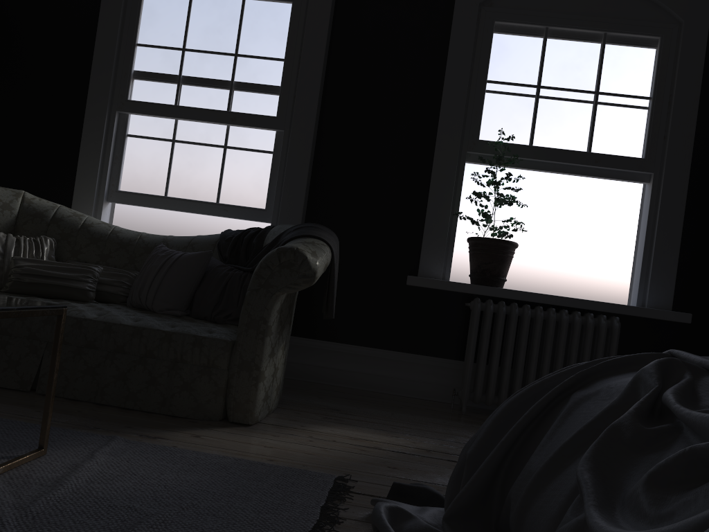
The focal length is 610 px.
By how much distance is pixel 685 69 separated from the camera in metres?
4.46

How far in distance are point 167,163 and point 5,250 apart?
1.44 meters

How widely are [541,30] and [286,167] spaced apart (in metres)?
2.17

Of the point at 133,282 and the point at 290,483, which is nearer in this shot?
the point at 290,483

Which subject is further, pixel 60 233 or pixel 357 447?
pixel 60 233

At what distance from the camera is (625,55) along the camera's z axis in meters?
4.56

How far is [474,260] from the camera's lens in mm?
4453

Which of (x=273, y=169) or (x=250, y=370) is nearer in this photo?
(x=250, y=370)

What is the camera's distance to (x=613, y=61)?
15.0 ft

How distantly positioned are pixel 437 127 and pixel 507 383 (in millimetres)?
2005

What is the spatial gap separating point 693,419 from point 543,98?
12.6ft

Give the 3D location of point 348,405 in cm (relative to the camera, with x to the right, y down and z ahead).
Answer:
(-4, 84, 403)

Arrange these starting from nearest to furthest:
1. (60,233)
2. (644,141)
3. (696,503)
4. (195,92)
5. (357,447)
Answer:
(696,503)
(357,447)
(60,233)
(644,141)
(195,92)

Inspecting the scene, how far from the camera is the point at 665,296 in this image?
14.6ft

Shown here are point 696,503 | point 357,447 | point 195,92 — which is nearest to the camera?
point 696,503

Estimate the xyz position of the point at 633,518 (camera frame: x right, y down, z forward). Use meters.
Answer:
(0.51, 0.44, 1.12)

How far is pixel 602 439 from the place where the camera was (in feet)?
4.50

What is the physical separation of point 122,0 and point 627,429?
496 centimetres

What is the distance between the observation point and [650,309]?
169 inches

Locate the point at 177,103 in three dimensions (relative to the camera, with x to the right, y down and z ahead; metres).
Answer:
(-1.40, -1.38, 4.86)

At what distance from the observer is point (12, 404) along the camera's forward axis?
294cm

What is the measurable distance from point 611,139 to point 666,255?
0.94 metres

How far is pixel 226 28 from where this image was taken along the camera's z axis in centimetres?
484
